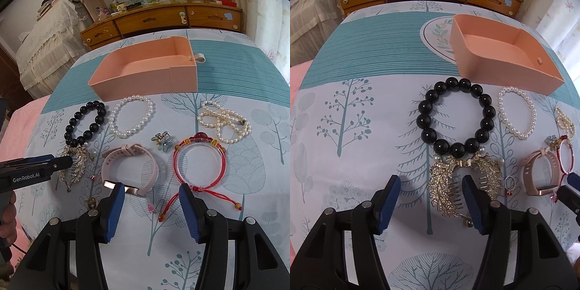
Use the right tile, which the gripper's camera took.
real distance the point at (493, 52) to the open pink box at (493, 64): 4.1 inches
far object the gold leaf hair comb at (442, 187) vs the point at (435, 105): the point at (435, 105)
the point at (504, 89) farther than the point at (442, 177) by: 1.3 inches
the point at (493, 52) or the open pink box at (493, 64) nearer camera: the open pink box at (493, 64)
